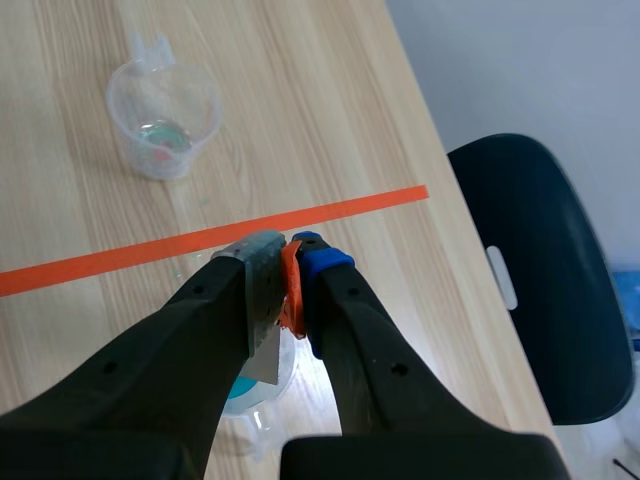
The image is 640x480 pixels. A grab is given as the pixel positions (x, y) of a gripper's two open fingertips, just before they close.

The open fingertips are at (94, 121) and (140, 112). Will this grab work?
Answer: Yes

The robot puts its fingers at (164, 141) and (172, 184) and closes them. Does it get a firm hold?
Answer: Yes

